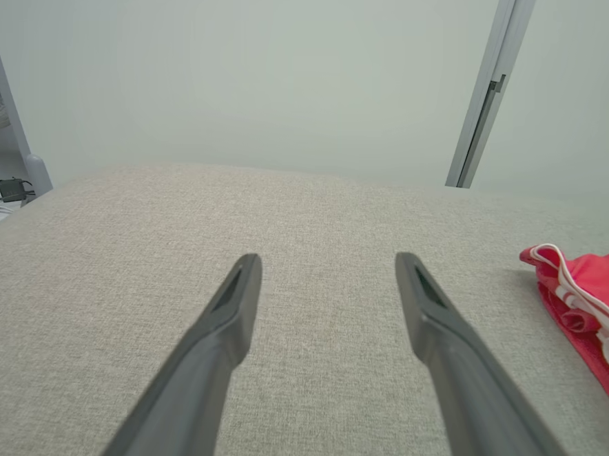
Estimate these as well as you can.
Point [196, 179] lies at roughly 45.6 cm from the camera.
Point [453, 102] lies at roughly 68.7 cm from the camera.
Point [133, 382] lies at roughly 19.8 cm from the camera.
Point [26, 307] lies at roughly 24.6 cm from the camera.
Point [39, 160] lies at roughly 85.8 cm from the camera.
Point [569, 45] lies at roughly 61.3 cm from the camera.
